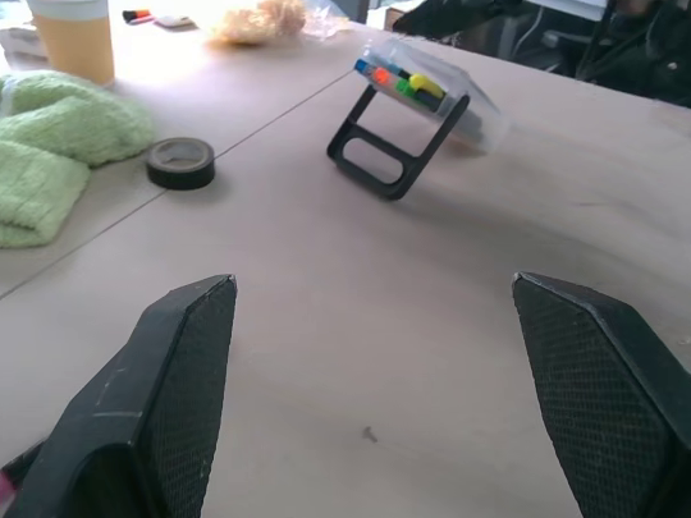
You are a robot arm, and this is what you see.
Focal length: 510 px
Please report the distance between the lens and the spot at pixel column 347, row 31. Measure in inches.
approximately 26.5 inches
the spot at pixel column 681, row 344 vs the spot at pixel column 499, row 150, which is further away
the spot at pixel column 499, row 150
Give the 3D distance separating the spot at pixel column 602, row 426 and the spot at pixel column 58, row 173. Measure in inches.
approximately 13.3 inches
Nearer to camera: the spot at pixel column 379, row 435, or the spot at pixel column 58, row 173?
the spot at pixel column 379, row 435
